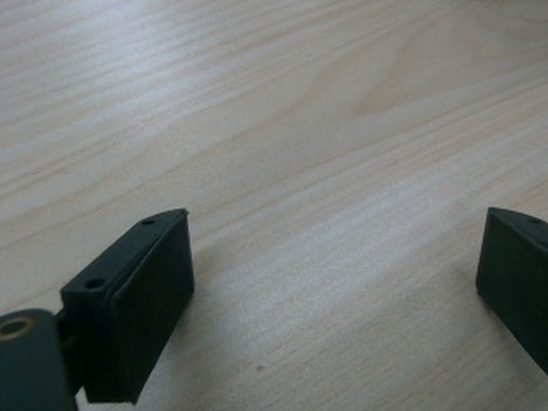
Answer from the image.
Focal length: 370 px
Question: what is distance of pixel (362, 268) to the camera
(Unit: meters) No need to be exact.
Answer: Approximately 0.10 m.

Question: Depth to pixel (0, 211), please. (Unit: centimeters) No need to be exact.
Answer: Approximately 12 cm.

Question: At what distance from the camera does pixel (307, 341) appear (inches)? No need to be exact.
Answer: Approximately 4 in.

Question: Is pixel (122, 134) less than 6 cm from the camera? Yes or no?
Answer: No.

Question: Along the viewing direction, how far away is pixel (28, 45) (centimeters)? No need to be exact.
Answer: Approximately 16 cm.

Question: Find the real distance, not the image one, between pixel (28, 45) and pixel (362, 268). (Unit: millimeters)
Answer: Approximately 156 mm.

